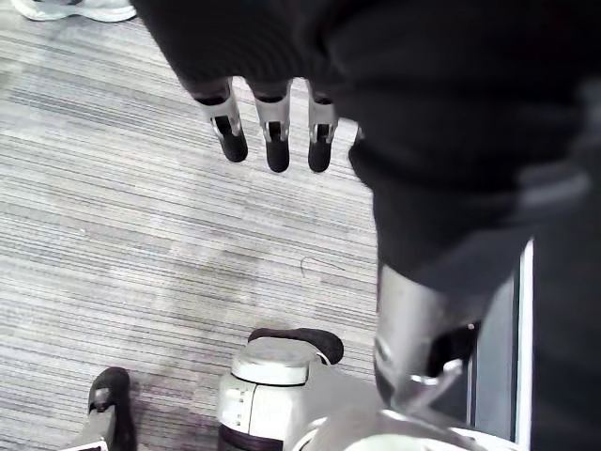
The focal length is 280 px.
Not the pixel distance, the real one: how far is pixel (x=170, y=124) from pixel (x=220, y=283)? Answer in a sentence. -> Between pixel (x=170, y=124) and pixel (x=220, y=283), the distance is 35.9 cm.
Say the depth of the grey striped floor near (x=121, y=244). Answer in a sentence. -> The photo places the grey striped floor near (x=121, y=244) at a depth of 54.1 cm.
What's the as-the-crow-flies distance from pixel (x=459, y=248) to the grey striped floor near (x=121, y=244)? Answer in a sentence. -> Measured point to point, pixel (x=459, y=248) and the grey striped floor near (x=121, y=244) are 61.5 cm apart.
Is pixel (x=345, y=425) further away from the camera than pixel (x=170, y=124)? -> No.
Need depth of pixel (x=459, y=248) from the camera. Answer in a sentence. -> Measured from the camera, pixel (x=459, y=248) is 6.9 cm away.
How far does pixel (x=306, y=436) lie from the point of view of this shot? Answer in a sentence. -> Pixel (x=306, y=436) sits 19.6 cm from the camera.
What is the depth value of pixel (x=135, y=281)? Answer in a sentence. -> Pixel (x=135, y=281) has a depth from the camera of 53.0 cm.
